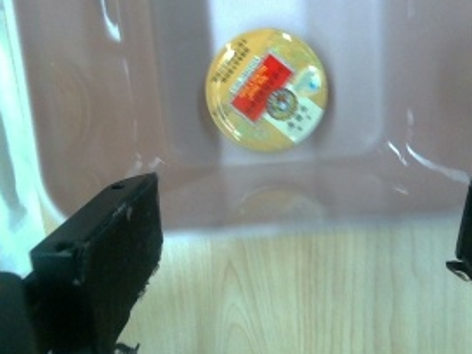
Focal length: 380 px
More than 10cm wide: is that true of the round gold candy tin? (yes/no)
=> no
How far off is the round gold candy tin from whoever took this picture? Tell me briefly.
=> Close to 23.5cm.
